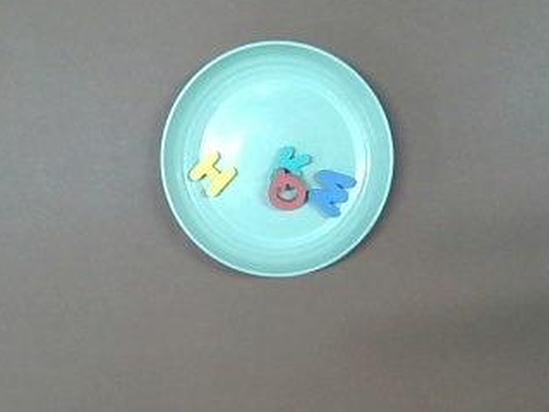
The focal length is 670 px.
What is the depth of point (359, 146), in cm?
58.1
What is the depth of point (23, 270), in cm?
61.4
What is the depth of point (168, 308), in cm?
61.5
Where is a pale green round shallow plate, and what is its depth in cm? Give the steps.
Position in the image: (283, 109)
Opposite edges: (277, 42), (277, 275)
Size in the image = 275 - 42 = 233 px
Actual size: about 19.9 cm
Depth = focal length * actual size / size in the image = 670 * 19.9 / 233 = 57.2 cm
